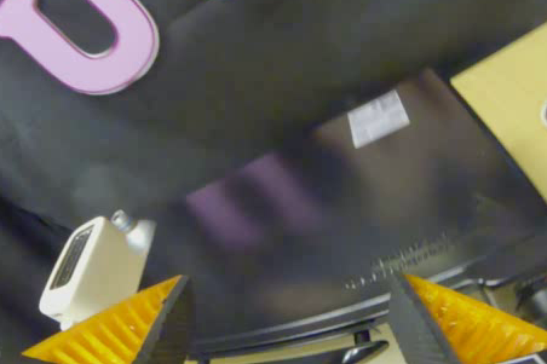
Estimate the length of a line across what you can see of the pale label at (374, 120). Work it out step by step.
Actual size ≈ 5.2 cm
Edge pixels: (349, 133), (403, 106)
Size in the image = √((403 - 349)² + (133 - 106)²) = 60 px
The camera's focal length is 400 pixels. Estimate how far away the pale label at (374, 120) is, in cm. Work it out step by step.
Distance = focal length × actual size / size in the image = 400 × 5.2 / 60 = 34.7 cm
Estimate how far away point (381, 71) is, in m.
0.63
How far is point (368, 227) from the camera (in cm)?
23.4
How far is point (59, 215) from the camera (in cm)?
79.2
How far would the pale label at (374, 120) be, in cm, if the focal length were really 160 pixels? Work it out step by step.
Distance = focal length × actual size / size in the image = 160 × 5.2 / 60 = 13.9 cm
